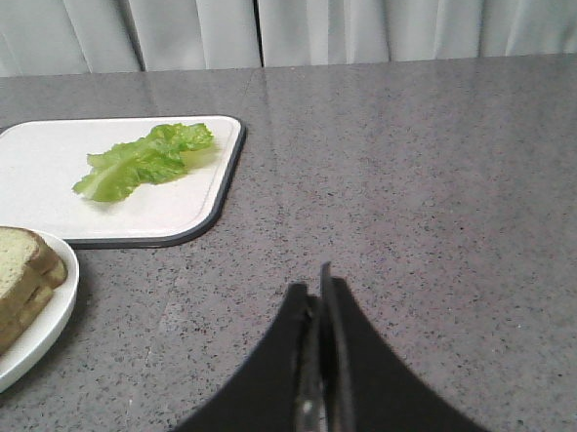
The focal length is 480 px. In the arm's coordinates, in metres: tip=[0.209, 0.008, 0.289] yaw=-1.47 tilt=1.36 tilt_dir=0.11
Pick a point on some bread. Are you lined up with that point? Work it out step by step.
Bread: at (21, 276)
Going straight down, the gripper lands: below the picture
Gap right in the picture ≈ -0.219 m
Gap up in the picture ≈ 0.174 m
Picture right, in the arm's axes = (cos(yaw), sin(yaw)) = (cos(-1.47), sin(-1.47)) = (0.101, -0.995)
Picture up, in the arm's axes = (-sin(yaw), cos(yaw)) = (0.995, 0.101)
Move = gap right · picture right + gap up · picture up = -0.219 · (0.101, -0.995) + 0.174 · (0.995, 0.101) = (0.151, 0.235) m
Goal = tip + move = (0.209, 0.008) + (0.151, 0.235) = (0.360, 0.243) m
Length of the move = √(0.151² + 0.235²) = 0.279 m
Lined up (within 0.02 m)? 0.279 ≥ 0.02, so no
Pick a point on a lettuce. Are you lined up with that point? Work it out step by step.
Lettuce: at (141, 159)
Going straight down, the gripper lands: below the picture
Gap right in the picture ≈ -0.193 m
Gap up in the picture ≈ 0.360 m
Picture right, in the arm's axes = (cos(yaw), sin(yaw)) = (cos(-1.47), sin(-1.47)) = (0.101, -0.995)
Picture up, in the arm's axes = (-sin(yaw), cos(yaw)) = (0.995, 0.101)
Move = gap right · picture right + gap up · picture up = -0.193 · (0.101, -0.995) + 0.360 · (0.995, 0.101) = (0.339, 0.228) m
Goal = tip + move = (0.209, 0.008) + (0.339, 0.228) = (0.548, 0.236) m
Length of the move = √(0.339² + 0.228²) = 0.409 m
Lined up (within 0.02 m)? 0.409 ≥ 0.02, so no
